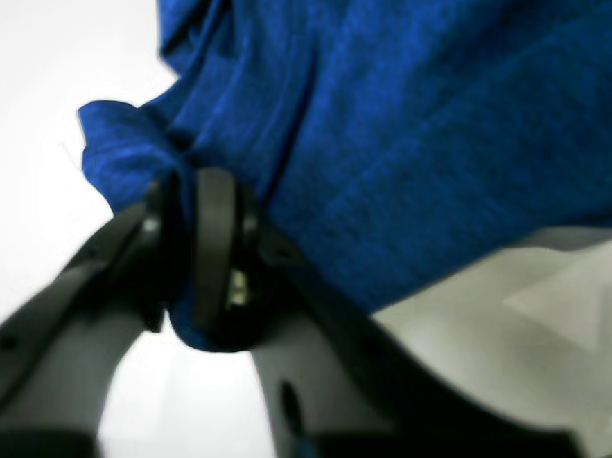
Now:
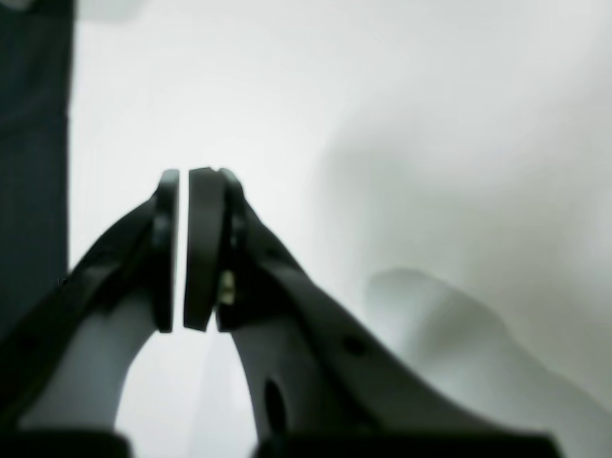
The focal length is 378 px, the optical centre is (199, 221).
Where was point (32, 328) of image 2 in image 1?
on the gripper
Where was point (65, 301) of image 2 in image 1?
on the gripper
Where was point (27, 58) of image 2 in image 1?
out of view
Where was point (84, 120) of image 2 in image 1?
out of view
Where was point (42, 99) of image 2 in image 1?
out of view
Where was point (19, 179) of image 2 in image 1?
out of view
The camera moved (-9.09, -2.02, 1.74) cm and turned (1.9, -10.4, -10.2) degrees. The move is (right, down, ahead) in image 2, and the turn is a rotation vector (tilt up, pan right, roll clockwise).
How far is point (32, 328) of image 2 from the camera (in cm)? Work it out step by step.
In image 1: it moves with the camera, so can't triangulate
Depth by eye ≈ 6.4 cm
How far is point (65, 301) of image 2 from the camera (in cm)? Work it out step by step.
In image 1: it moves with the camera, so can't triangulate
Depth by eye ≈ 7.0 cm
